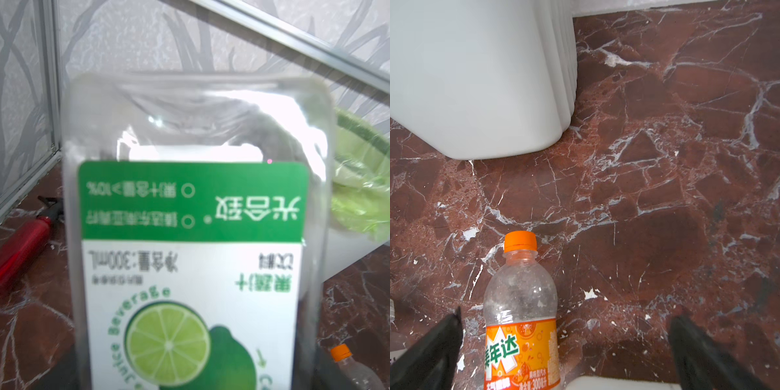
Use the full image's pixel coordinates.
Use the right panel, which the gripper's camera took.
Quick one: fingertip distance to the orange-capped bottle at (520, 307)? Measure in mm. A rough figure will do.
81 millimeters
